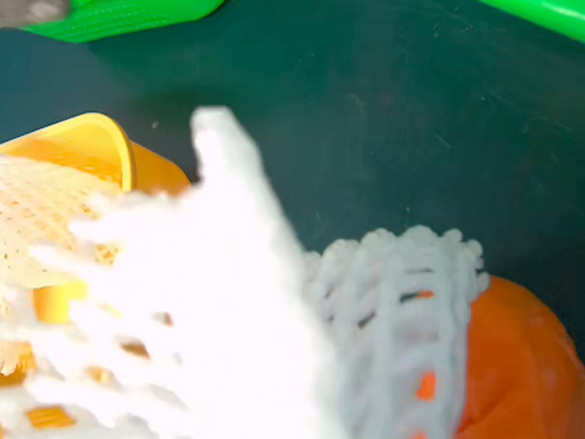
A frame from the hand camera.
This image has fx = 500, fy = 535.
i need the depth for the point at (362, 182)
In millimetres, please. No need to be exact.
247
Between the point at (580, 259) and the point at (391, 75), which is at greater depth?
point at (391, 75)
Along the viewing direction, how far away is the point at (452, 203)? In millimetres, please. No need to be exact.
223
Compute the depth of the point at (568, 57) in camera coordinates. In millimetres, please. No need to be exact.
209
